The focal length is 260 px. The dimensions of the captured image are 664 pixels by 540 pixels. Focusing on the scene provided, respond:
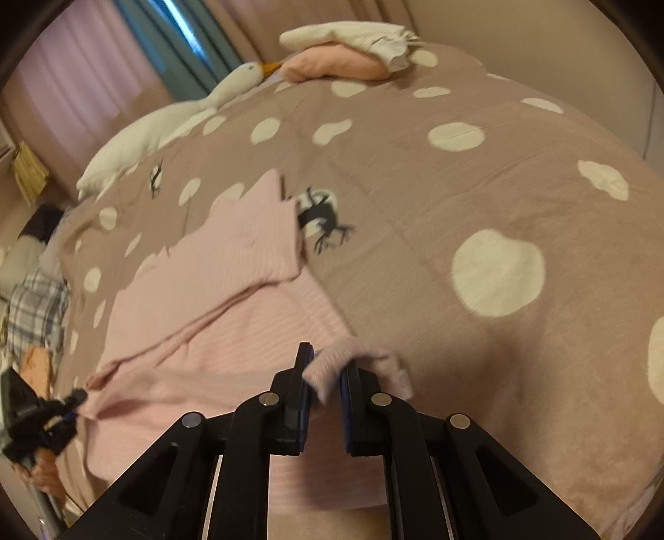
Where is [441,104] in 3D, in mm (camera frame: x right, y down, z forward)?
(166, -272, 288)

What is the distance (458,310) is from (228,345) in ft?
0.561

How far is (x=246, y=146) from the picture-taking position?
438mm

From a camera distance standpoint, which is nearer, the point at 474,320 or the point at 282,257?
the point at 474,320

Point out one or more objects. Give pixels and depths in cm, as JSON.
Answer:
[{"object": "goose toy", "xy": [174, 121], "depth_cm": 59.5}]

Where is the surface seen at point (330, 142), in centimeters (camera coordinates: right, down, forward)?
(0.0, -20.2, 32.1)

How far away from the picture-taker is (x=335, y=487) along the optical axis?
114 millimetres

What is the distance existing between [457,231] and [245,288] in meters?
0.175

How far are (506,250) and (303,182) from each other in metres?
0.229

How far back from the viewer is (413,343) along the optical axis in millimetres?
144

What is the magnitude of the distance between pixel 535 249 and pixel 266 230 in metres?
0.227

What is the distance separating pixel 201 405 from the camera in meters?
0.170

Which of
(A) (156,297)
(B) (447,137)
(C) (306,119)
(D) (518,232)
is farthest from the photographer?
(C) (306,119)

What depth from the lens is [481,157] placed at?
0.668ft

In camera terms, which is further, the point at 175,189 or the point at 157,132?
the point at 157,132

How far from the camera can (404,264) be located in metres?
0.176

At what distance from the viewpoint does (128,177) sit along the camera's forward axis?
519 millimetres

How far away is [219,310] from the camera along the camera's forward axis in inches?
8.29
